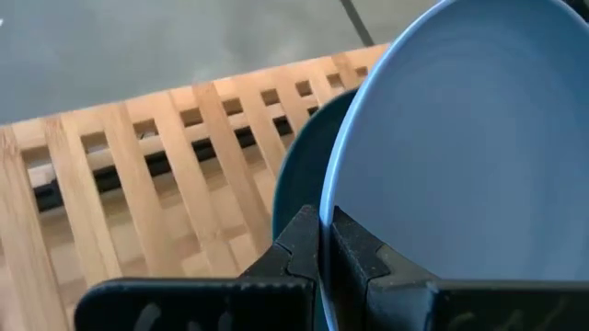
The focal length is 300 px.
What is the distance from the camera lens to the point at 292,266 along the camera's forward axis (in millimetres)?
63

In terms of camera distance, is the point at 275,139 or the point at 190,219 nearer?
the point at 190,219

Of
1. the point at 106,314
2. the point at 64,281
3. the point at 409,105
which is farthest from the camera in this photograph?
the point at 64,281

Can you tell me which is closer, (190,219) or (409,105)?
(409,105)

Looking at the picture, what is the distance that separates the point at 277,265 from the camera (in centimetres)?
6.3

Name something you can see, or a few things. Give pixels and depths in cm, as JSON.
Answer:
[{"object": "dark teal plate", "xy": [296, 179], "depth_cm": 16.0}]

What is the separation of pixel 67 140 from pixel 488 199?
0.223 m

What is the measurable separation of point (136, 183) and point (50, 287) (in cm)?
6.1

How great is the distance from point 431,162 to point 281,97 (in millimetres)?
112

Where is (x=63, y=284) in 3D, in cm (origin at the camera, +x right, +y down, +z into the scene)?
(-11.2, 5.6, 14.2)

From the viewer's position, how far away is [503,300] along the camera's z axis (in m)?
0.036

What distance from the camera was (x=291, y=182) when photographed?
15.8cm

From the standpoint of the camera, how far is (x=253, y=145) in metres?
0.194

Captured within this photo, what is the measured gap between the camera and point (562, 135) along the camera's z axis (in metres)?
0.159

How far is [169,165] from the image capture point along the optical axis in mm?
173

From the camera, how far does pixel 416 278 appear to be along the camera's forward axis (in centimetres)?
6.0

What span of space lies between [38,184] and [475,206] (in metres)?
0.222

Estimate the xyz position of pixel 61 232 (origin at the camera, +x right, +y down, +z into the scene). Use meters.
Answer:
(-0.119, 0.032, 0.149)
